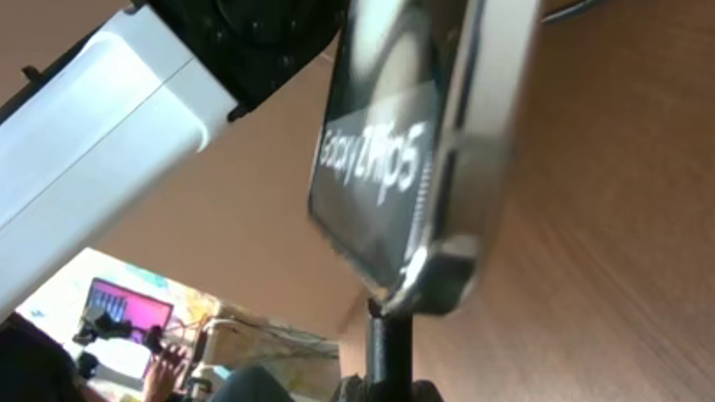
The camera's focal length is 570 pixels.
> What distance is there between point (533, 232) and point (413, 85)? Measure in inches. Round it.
19 inches
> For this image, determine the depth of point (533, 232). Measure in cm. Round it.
51 centimeters
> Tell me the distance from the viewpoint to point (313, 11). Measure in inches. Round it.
8 inches
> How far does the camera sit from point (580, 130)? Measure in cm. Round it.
51 centimeters
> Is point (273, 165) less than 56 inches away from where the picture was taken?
yes
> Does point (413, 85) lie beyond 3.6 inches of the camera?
no
